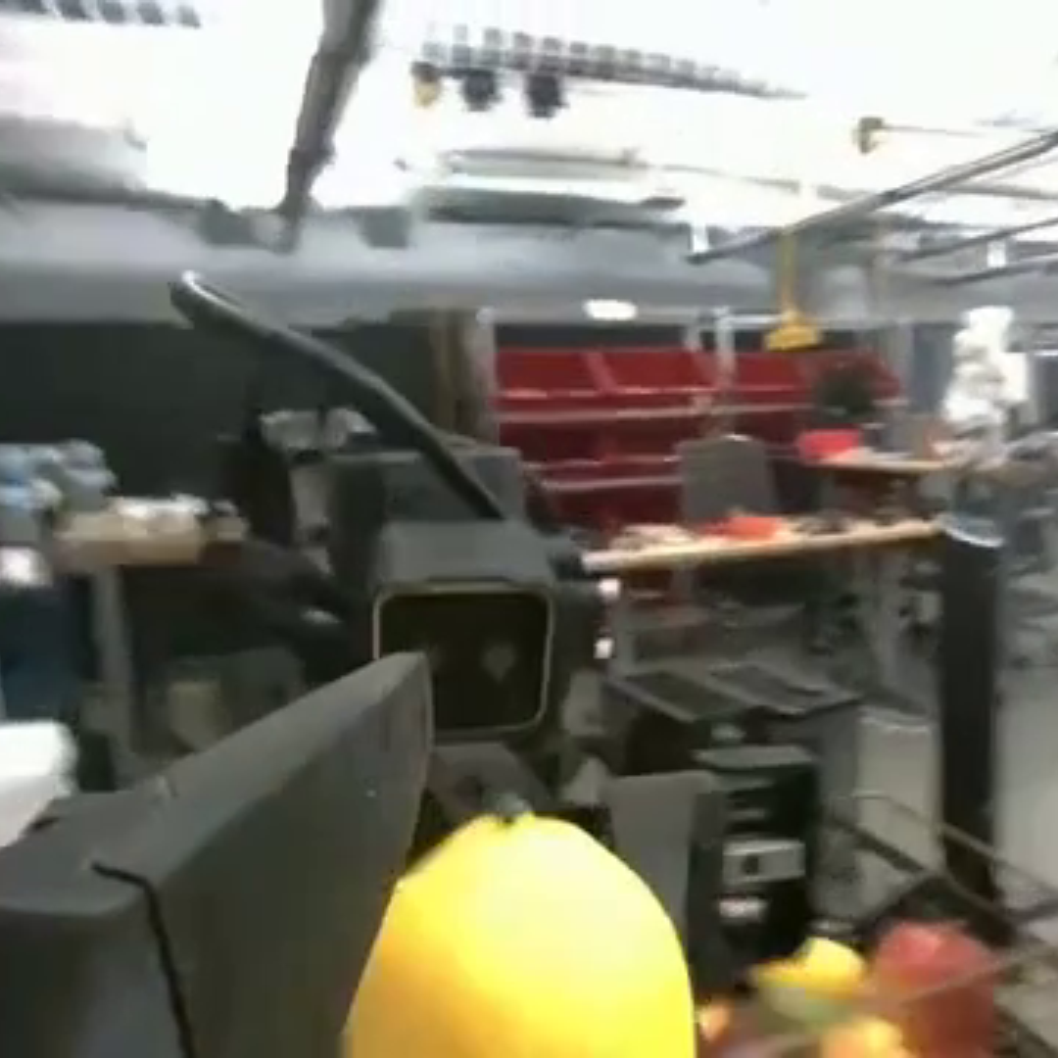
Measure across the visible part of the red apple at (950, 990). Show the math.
True size: about 6.8 cm
Opposite edges: (877, 990), (991, 990)
Apparent size = 991 - 877 = 114 px
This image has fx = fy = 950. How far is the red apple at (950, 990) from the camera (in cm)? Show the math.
Distance from the camera = focal length * true size / apparent size = 950 * 6.8 / 114 = 56.7 cm
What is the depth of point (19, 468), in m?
2.267
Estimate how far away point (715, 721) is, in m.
2.278
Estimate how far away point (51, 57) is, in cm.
335.3
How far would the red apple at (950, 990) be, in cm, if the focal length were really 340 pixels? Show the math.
Distance from the camera = focal length * true size / apparent size = 340 * 6.8 / 114 = 20.3 cm
